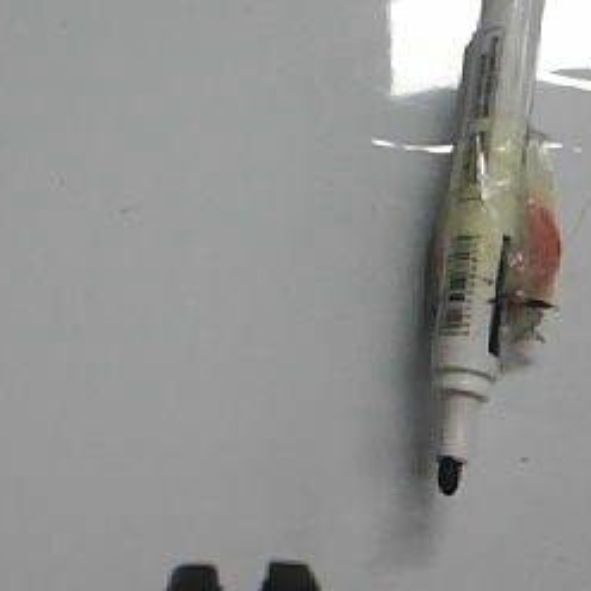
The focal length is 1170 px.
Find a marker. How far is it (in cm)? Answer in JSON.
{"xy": [480, 237], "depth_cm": 25.9}
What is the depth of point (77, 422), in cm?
27.5
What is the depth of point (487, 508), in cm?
26.6
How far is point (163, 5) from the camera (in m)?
0.310
